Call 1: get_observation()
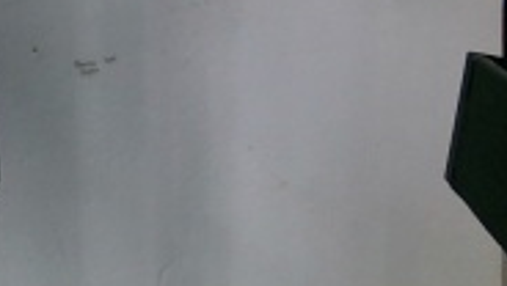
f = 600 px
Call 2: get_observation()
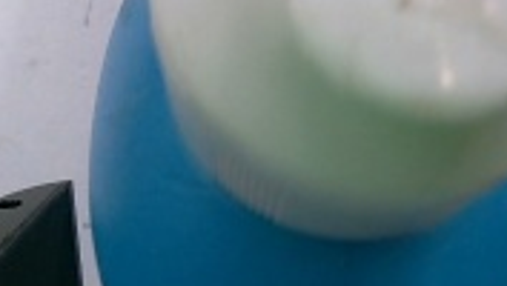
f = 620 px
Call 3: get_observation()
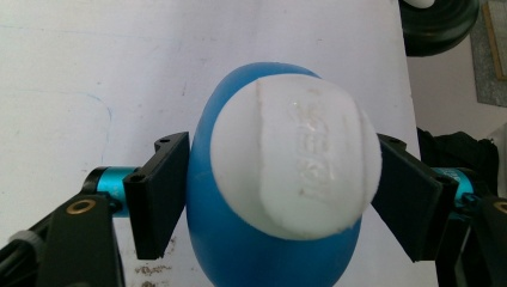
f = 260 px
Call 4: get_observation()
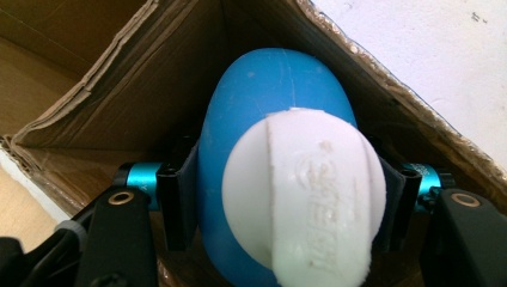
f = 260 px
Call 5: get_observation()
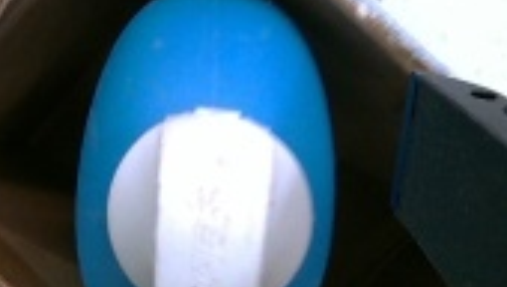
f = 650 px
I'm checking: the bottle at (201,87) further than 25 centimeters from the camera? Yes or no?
No.
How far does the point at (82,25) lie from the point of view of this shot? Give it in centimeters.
Approx. 20.3 centimeters.
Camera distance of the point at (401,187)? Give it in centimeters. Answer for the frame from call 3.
Approx. 8.4 centimeters.
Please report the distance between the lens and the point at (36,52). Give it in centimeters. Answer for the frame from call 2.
Approx. 25.2 centimeters.
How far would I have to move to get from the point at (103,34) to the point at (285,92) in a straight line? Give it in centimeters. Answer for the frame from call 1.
Approx. 7.5 centimeters.
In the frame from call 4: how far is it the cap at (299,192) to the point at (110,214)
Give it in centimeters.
Approx. 4.7 centimeters.
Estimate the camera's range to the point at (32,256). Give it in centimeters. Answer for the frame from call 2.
Approx. 8.7 centimeters.
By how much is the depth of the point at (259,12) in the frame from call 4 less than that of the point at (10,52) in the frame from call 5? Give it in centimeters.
5.6 centimeters.
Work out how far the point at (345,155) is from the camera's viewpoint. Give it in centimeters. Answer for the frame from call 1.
Approx. 24.9 centimeters.
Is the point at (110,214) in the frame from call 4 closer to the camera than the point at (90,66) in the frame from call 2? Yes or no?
Yes.
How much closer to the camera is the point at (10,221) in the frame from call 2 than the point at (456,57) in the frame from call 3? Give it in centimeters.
97.2 centimeters.
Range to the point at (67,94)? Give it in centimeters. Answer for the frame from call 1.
Approx. 22.7 centimeters.
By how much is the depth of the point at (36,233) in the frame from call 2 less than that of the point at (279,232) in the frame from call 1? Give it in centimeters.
16.5 centimeters.
